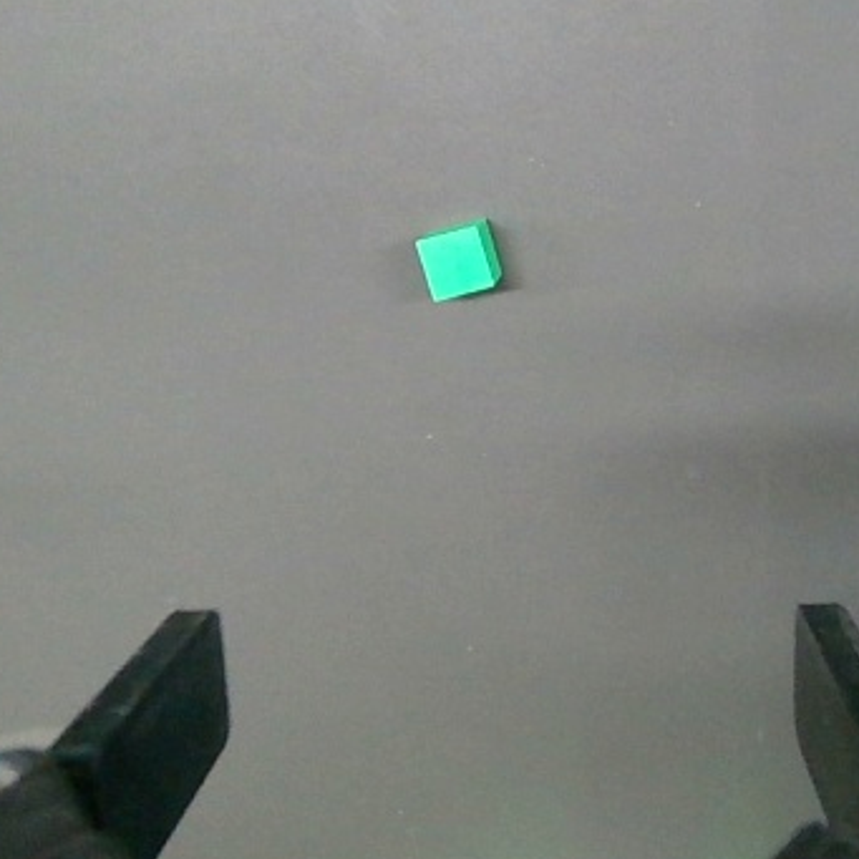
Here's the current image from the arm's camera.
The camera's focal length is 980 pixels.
Own-frame vertical end effector shift toward the green cube at (457, 255) ... Up
the green cube at (457, 255) horizontal offset from tool tip ... 2.1 inches to the left
TCP approach offset of the green cube at (457, 255) ... 14.7 inches
